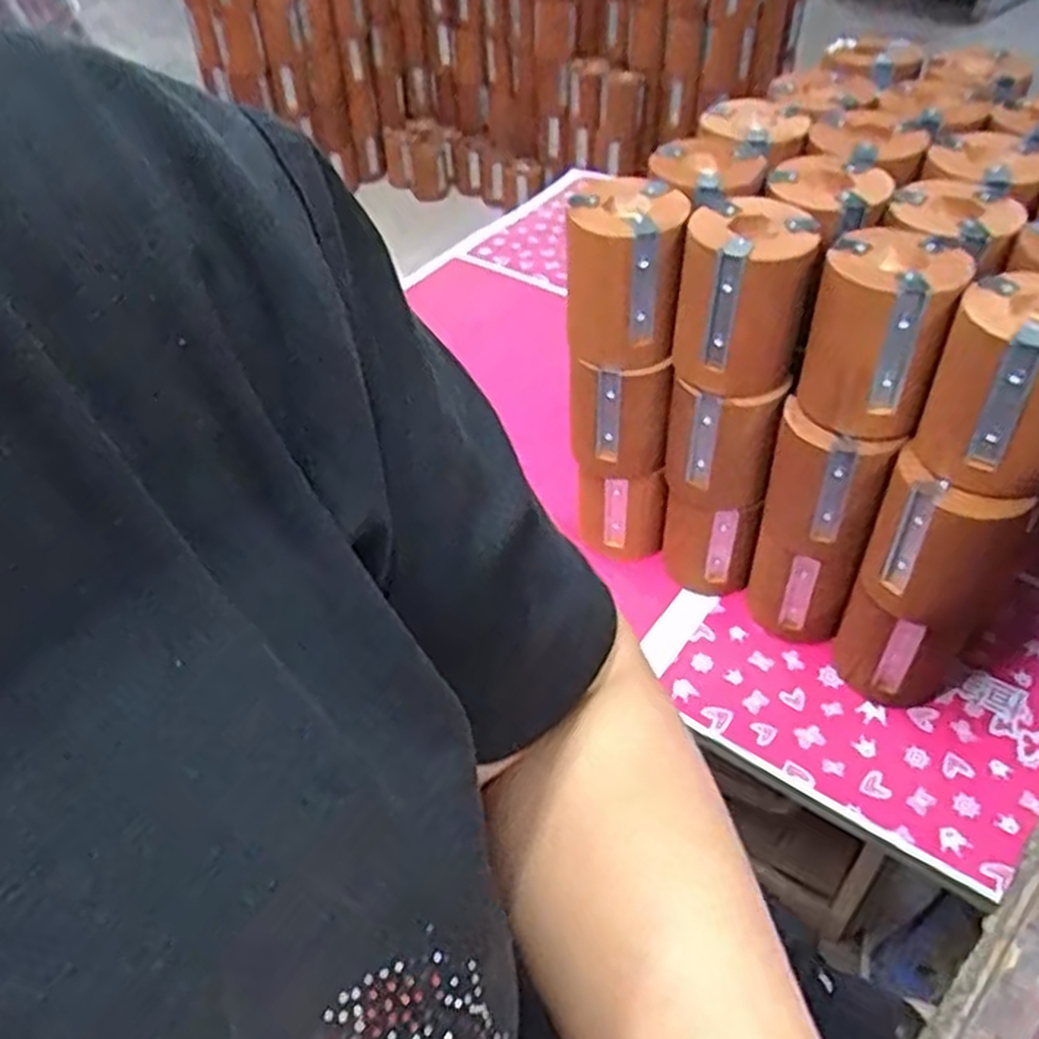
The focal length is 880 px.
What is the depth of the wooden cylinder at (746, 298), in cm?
57.4
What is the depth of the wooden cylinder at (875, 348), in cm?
54.3
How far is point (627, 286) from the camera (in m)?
0.562
